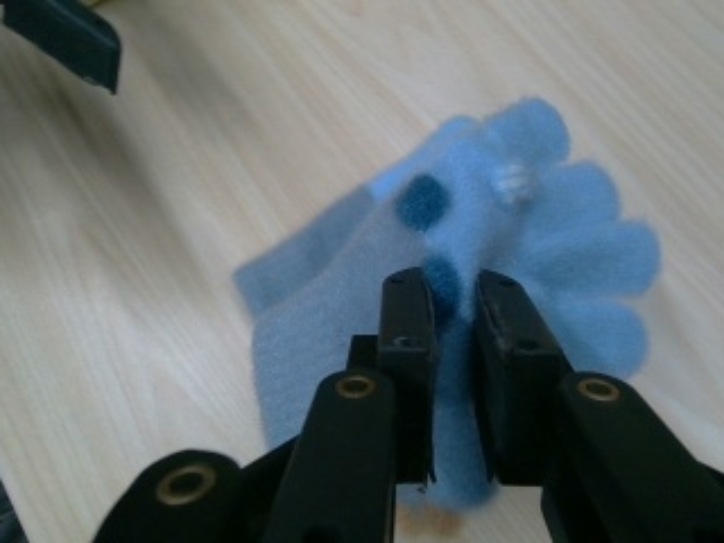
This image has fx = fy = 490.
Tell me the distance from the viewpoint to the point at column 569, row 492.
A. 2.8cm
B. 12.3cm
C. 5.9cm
C
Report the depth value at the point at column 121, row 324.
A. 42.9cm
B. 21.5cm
B
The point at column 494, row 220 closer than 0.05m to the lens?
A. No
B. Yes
A
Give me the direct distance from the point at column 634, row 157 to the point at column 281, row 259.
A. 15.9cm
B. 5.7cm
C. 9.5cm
A
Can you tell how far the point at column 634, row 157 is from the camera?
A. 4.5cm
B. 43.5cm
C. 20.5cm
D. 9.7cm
C
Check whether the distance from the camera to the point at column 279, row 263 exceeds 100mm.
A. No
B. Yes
B
